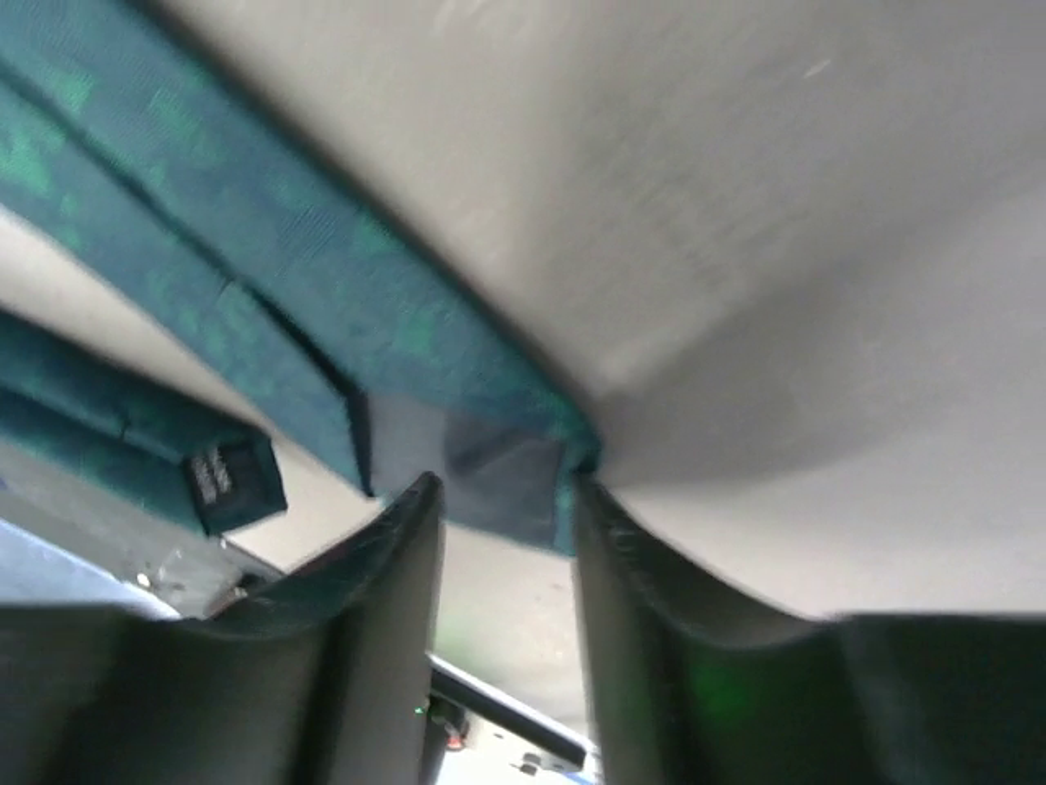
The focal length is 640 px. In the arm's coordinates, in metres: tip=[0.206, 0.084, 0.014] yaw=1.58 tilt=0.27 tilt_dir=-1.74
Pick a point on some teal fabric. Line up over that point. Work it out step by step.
Teal fabric: at (85, 416)
Where the gripper would land: (509, 476)
Error right in the picture ≈ -0.112 m
Error up in the picture ≈ -0.003 m
Picture right, in the arm's axes = (cos(yaw), sin(yaw)) = (cos(1.58), sin(1.58)) = (-0.009, 1.000)
Picture up, in the arm's axes = (-sin(yaw), cos(yaw)) = (-1.000, -0.009)
Move = error right * picture right + error up * picture up = -0.112 * (-0.009, 1.000) + (-0.003) * (-1.000, -0.009) = (0.004, -0.112) m
Target = tip + move = (0.206, 0.084) + (0.004, -0.112) = (0.210, -0.028) m
Distance to move = sqrt(0.004^2 + (-0.112)^2) = 0.112 m
Lined up to begin with (within 0.02 m)? 0.112 >= 0.02, so no
